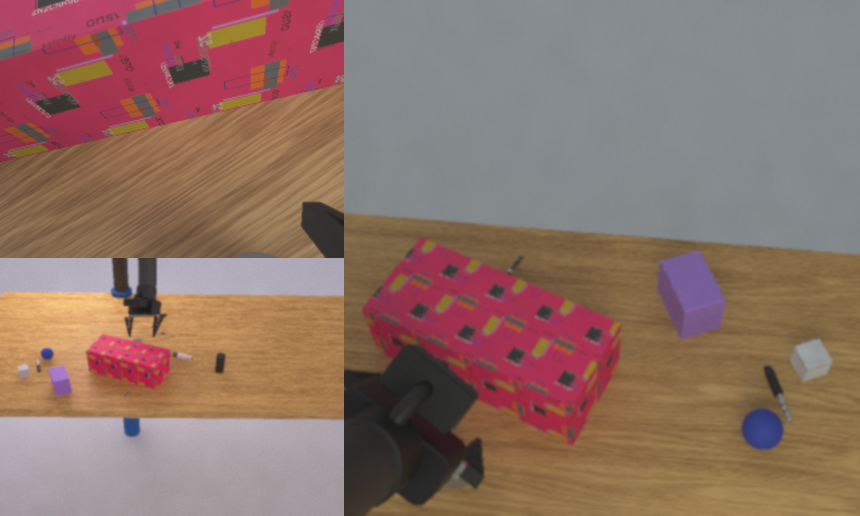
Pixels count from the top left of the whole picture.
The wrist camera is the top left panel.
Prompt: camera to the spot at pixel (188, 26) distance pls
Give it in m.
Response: About 0.106 m.

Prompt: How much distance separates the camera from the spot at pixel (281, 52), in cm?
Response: Estimated at 13.1 cm.

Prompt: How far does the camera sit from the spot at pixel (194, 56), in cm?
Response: It's about 12.2 cm away.

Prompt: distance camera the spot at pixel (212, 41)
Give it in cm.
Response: It's about 11.6 cm away.

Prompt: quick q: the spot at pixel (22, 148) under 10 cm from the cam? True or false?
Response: False

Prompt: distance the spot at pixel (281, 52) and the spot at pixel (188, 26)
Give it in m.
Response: Close to 0.043 m.

